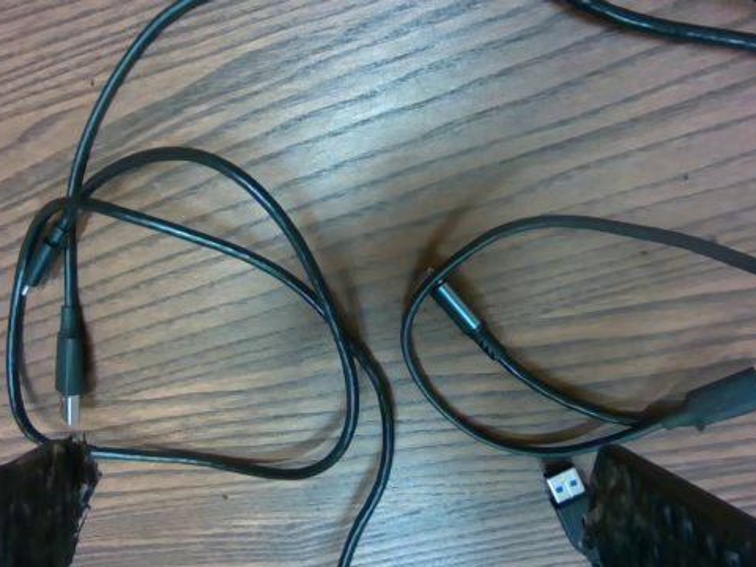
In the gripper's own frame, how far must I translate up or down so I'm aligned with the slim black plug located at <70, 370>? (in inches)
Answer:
2.0 in down.
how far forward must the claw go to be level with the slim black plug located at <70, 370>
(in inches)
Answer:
4.1 in.
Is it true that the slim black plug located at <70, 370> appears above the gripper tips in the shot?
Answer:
Yes.
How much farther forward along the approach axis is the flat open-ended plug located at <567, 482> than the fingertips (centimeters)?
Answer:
7.5 cm.
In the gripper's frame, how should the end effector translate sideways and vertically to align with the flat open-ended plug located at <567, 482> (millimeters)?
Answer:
86 mm right, 81 mm down.
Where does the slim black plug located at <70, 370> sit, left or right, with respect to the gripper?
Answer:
Left.
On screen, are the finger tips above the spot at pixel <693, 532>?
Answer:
Yes.
